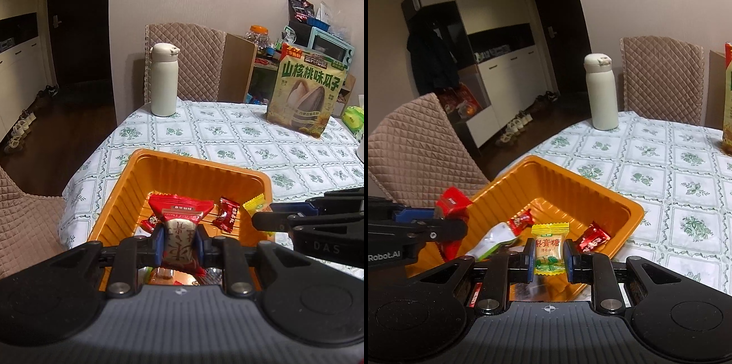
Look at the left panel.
[request] Give me the direct distance from the red-and-cream wrapped snack seen at <179, 224> to the orange tray seen at <119, 207>. No need to be exact.
[reply] 15 cm.
[request] Please tell me the depth of the point at <147, 113> as seen from the camera. No need to be exact.
[reply] 53 cm.
[request] Tell me if the orange tray seen at <119, 207> is nearer to the camera than 60 cm.
[reply] Yes.
[request] How far back from the lens is the point at <206, 144>? No need to be exact.
[reply] 45 cm.
[request] At what distance from the camera does the red-and-cream wrapped snack seen at <179, 224> appear? No need to be exact.
[reply] 14 cm.
[request] Tell me the distance between the camera and the point at <96, 58>. No need to be exact.
[reply] 223 cm.
